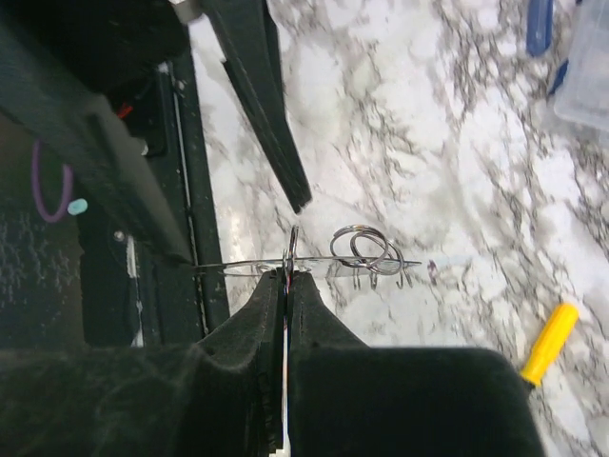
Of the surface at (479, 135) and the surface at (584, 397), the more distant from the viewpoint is the surface at (479, 135).
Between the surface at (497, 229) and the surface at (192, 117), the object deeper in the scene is the surface at (192, 117).
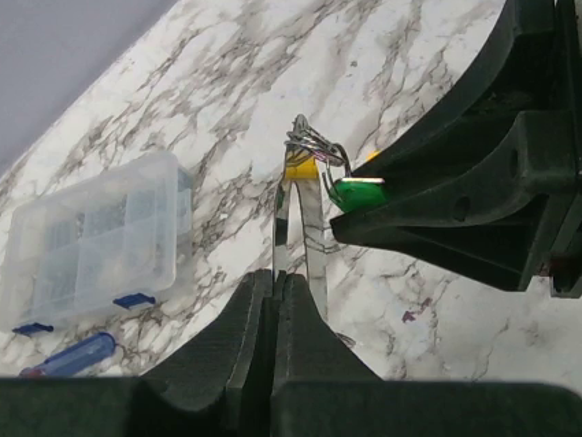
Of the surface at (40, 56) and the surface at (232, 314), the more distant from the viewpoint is the surface at (40, 56).
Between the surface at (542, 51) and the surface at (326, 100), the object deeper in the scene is the surface at (326, 100).
